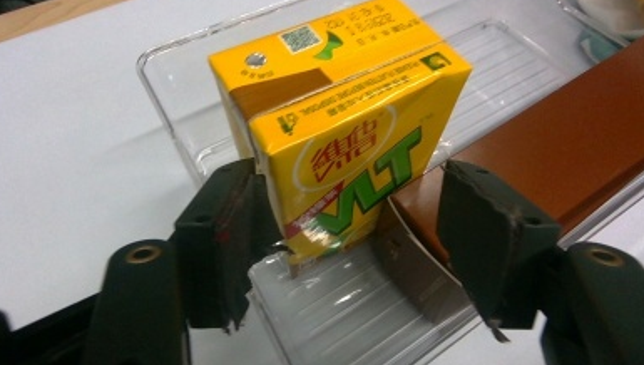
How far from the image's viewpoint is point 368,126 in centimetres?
9.7

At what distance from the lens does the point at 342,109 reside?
3.57 inches

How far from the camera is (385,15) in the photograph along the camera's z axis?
108mm

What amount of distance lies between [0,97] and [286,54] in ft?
0.85

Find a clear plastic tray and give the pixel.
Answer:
(169, 67)

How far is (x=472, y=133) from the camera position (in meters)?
0.23

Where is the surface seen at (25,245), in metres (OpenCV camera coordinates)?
(-0.159, 0.034, 0.191)

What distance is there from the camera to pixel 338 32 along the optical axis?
103 mm

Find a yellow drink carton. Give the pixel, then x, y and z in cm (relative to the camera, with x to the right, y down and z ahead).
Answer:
[338, 143], at (0.4, -1.0, 9.6)

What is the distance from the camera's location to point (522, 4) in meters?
0.30

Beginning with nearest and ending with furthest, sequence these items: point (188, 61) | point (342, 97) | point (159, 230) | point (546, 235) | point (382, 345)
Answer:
point (546, 235)
point (342, 97)
point (382, 345)
point (159, 230)
point (188, 61)

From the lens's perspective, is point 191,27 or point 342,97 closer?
point 342,97

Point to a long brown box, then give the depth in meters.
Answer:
(564,133), 0.152 meters

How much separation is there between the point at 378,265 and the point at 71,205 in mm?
176

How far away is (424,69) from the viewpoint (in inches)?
3.81

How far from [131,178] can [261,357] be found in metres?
0.13

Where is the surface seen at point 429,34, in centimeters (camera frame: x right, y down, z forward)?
(3.1, -4.3, 10.4)

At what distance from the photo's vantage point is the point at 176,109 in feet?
0.79

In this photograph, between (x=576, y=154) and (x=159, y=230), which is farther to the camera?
(x=159, y=230)

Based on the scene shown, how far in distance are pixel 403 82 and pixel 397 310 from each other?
120 mm
